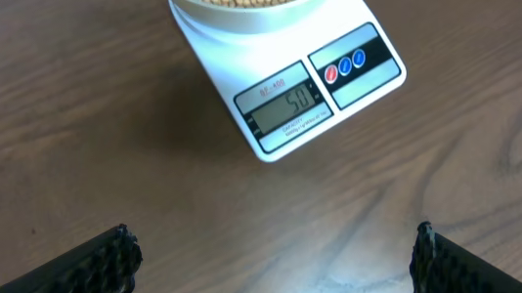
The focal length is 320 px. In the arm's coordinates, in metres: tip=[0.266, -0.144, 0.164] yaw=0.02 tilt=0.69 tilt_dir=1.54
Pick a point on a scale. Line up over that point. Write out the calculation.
Scale: pixel (295, 88)
Where the gripper would land: (267, 226)
Offset right in the image ≈ 0.021 m
Offset up in the image ≈ 0.115 m
Image right, in the arm's axes = (cos(yaw), sin(yaw)) = (cos(0.02), sin(0.02)) = (1.000, 0.020)
Image up, in the arm's axes = (-sin(yaw), cos(yaw)) = (-0.020, 1.000)
Move = offset right × image right + offset up × image up = 0.021 × (1.000, 0.020) + 0.115 × (-0.020, 1.000) = (0.019, 0.115) m
New position = tip + move = (0.266, -0.144) + (0.019, 0.115) = (0.285, -0.029) m
Distance to move = √(0.019² + 0.115²) = 0.117 m
Lined up to begin with (within 0.02 m)? 0.117 ≥ 0.02, so no
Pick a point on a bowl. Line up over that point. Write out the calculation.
Bowl: pixel (246, 0)
Where the gripper would land: (267, 226)
Offset right in the image ≈ -0.021 m
Offset up in the image ≈ 0.173 m
Image right, in the arm's axes = (cos(yaw), sin(yaw)) = (cos(0.02), sin(0.02)) = (1.000, 0.020)
Image up, in the arm's axes = (-sin(yaw), cos(yaw)) = (-0.020, 1.000)
Move = offset right × image right + offset up × image up = -0.021 × (1.000, 0.020) + 0.173 × (-0.020, 1.000) = (-0.024, 0.173) m
New position = tip + move = (0.266, -0.144) + (-0.024, 0.173) = (0.242, 0.029) m
Distance to move = √((-0.024)² + 0.173²) = 0.175 m
Lined up to begin with (within 0.02 m)? 0.175 ≥ 0.02, so no
